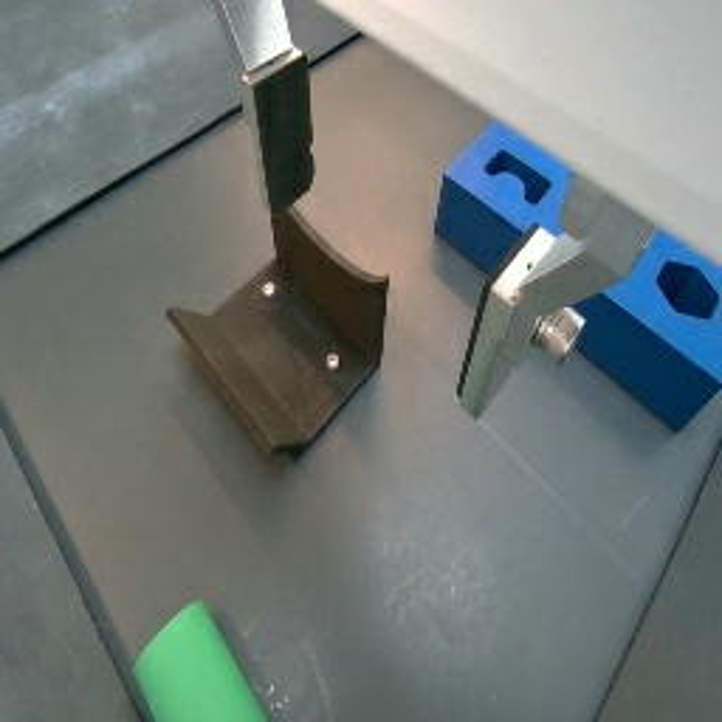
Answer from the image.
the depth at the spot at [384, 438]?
318 millimetres
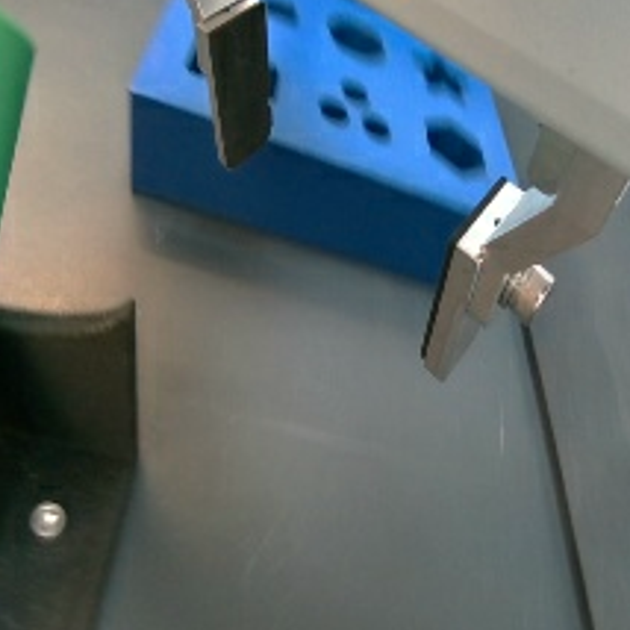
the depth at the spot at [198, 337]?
230 millimetres
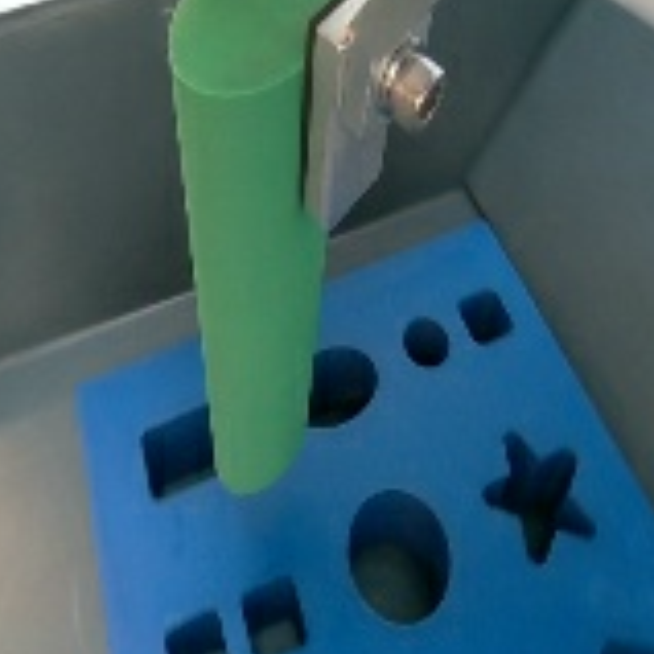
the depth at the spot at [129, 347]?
378 millimetres
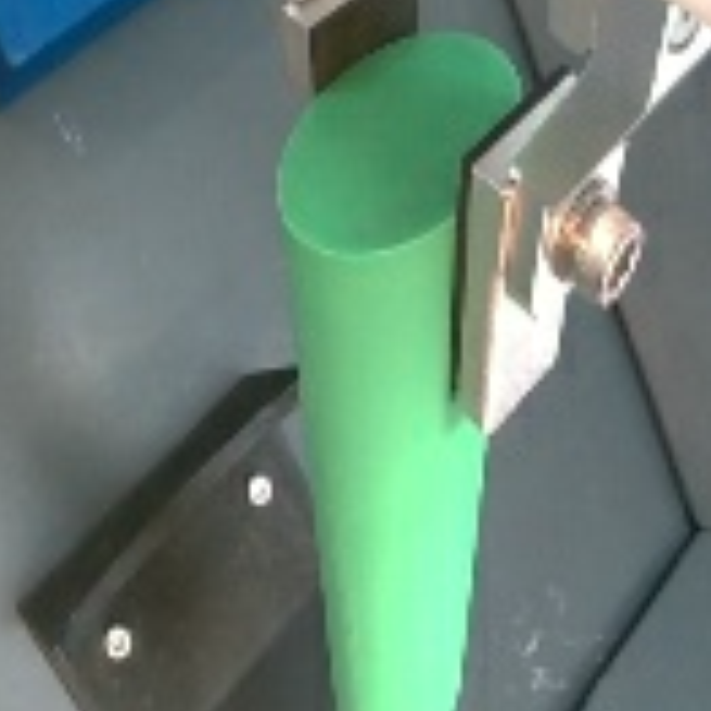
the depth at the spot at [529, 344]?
128 millimetres
